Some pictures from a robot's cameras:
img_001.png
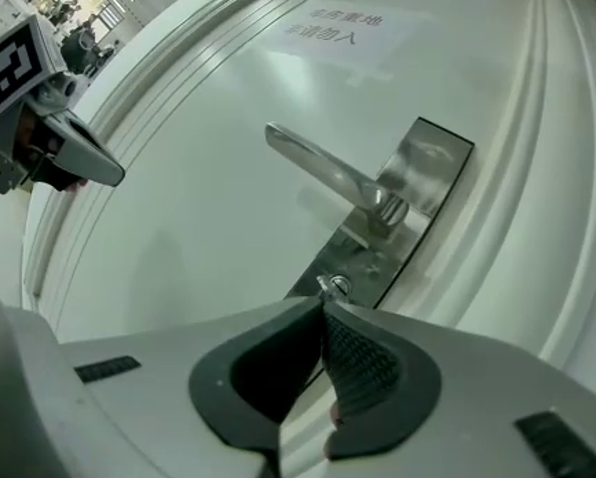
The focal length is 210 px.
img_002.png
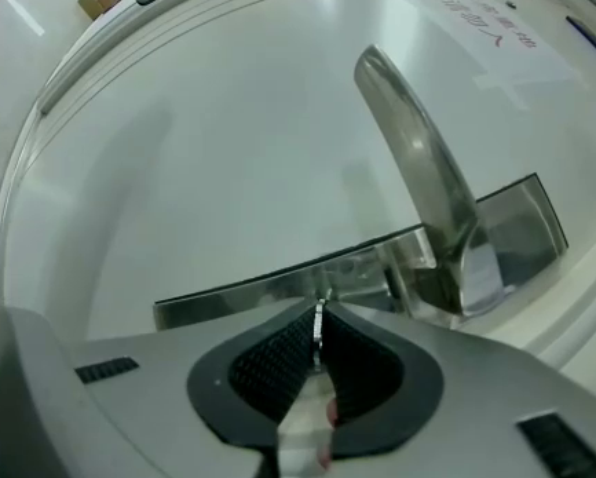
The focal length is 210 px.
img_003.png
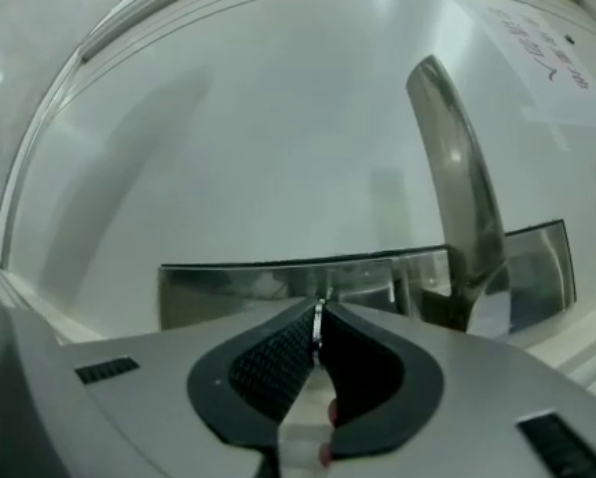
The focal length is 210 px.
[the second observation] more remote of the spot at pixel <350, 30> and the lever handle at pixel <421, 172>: the spot at pixel <350, 30>
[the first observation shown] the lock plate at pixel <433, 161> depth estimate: 169 mm
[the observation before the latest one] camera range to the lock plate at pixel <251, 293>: 141 mm
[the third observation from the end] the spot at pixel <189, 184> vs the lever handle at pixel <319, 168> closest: the lever handle at pixel <319, 168>
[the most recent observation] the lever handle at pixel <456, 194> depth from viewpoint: 66 mm
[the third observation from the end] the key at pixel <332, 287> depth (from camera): 181 mm
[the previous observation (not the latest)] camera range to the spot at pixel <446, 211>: 65 mm
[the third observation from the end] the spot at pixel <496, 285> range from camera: 107 mm
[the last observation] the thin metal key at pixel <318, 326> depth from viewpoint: 102 mm
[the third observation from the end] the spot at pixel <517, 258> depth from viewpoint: 102 mm
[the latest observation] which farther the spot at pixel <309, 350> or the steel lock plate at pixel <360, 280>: the steel lock plate at pixel <360, 280>
